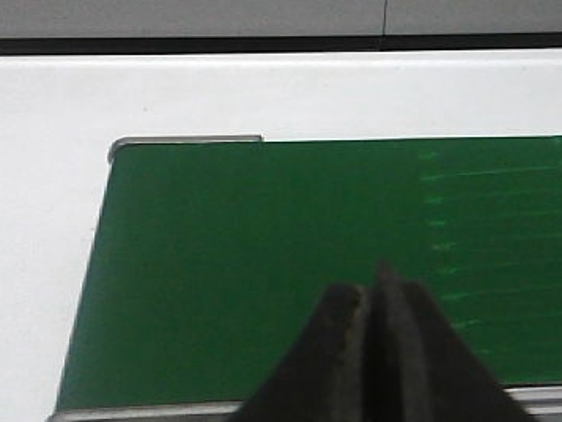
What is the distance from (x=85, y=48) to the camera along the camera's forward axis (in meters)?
0.584

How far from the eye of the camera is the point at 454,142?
1.339ft

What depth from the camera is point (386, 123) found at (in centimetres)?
52.2

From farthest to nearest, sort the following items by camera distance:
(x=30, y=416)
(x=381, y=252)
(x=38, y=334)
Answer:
1. (x=38, y=334)
2. (x=30, y=416)
3. (x=381, y=252)

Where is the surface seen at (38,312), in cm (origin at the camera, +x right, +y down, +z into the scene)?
(-12.6, 5.3, 43.2)

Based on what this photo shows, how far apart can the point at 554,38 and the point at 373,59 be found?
14.4cm

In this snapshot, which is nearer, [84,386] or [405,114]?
[84,386]

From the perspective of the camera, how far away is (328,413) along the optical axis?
0.078 m

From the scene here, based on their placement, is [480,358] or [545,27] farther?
[545,27]

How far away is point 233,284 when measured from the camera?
1.166 feet

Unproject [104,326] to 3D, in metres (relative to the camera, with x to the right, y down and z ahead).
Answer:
(-0.074, 0.048, 0.343)

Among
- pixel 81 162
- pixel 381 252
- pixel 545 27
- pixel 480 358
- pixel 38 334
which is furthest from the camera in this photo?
pixel 545 27

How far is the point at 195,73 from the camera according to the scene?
1.856ft

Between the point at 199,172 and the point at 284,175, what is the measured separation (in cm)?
4.3

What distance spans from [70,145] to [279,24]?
6.77 inches

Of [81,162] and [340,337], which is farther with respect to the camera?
[81,162]

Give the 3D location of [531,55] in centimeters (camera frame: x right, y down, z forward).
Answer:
(18.9, -11.7, 56.3)

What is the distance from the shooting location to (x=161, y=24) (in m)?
0.570

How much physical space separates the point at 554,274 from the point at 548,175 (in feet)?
0.210

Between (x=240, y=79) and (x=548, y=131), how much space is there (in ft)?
0.726

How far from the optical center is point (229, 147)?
0.412 meters

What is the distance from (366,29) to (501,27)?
10.5cm

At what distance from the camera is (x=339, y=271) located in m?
0.357
